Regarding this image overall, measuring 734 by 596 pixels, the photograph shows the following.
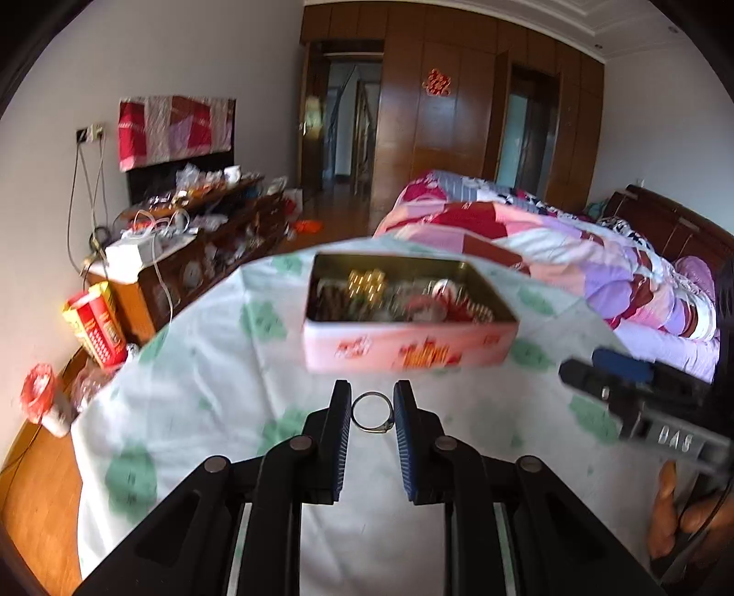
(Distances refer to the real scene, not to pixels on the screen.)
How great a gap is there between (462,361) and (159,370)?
0.28 m

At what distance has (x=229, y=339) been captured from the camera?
0.25 m

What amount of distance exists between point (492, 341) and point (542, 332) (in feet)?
0.39

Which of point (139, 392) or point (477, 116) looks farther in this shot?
point (477, 116)

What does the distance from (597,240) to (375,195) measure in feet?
8.60

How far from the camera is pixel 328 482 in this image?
0.217ft

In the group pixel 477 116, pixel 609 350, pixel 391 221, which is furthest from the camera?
pixel 477 116

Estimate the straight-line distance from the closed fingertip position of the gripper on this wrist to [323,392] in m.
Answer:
0.10

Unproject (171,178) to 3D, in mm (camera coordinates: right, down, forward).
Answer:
(-1057, -735, 1089)

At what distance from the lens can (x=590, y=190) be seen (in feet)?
7.80

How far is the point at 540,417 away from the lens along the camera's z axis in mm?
205

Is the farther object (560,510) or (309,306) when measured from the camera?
(309,306)

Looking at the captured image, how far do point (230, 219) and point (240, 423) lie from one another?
4.964 ft

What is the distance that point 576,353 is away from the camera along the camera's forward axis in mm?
271

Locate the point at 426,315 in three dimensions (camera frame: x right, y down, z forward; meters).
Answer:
(0.065, -0.001, 0.319)

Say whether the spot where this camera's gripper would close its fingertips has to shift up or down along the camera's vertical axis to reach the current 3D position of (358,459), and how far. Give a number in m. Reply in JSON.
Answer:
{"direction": "down", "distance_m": 0.061}

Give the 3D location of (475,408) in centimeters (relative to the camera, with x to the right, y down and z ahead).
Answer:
(8.8, 7.7, 21.5)

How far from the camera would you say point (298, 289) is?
335 millimetres

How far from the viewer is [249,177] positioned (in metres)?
1.47

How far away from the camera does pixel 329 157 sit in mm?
3706

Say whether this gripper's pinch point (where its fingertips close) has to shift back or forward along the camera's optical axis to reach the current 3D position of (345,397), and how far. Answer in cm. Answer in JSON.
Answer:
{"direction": "back", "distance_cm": 2.3}

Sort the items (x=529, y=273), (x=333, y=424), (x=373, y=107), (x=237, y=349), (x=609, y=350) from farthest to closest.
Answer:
(x=373, y=107) > (x=529, y=273) > (x=237, y=349) > (x=609, y=350) > (x=333, y=424)

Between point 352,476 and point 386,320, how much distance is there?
15.8cm

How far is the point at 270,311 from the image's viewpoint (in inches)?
11.61

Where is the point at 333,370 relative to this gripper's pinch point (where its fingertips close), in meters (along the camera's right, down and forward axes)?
(-0.031, 0.012, 0.108)

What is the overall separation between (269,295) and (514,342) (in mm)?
289

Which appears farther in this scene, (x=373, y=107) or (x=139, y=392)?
(x=373, y=107)
